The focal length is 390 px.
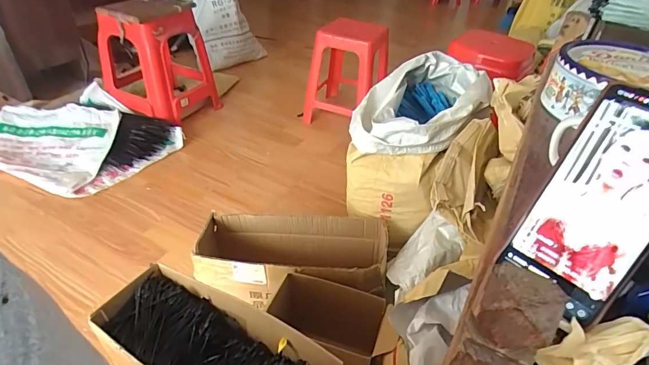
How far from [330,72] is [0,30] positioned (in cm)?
173.5

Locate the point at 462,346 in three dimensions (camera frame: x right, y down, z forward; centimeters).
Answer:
(9.3, 11.0, 26.1)

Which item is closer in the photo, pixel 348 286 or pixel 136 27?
pixel 348 286

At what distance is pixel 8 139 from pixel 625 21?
245.1cm

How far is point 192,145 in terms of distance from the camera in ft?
5.926

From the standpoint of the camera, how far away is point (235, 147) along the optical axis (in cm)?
182.4

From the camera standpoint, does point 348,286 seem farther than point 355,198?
No

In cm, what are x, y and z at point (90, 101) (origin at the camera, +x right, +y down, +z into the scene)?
(-122.2, -42.0, 207.0)

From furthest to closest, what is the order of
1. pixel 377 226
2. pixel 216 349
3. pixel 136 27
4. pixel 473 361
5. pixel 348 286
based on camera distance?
pixel 136 27, pixel 377 226, pixel 348 286, pixel 216 349, pixel 473 361

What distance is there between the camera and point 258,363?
63.5 cm

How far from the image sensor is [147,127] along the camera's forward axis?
69.95 inches

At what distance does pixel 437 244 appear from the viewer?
875 mm

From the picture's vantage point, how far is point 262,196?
1.537 meters

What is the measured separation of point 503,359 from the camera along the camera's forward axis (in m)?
0.251

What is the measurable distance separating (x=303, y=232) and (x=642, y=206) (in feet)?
2.981

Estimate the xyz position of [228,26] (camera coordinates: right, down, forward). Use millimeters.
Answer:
(-649, -1050, 2668)

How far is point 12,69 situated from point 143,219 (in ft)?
5.084

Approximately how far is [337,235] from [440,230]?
0.996 feet

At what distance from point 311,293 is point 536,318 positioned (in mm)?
730

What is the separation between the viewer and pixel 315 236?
1.122 meters

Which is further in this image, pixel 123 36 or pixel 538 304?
pixel 123 36

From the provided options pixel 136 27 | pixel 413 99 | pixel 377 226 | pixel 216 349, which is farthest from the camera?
pixel 136 27

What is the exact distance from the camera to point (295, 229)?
110.6cm
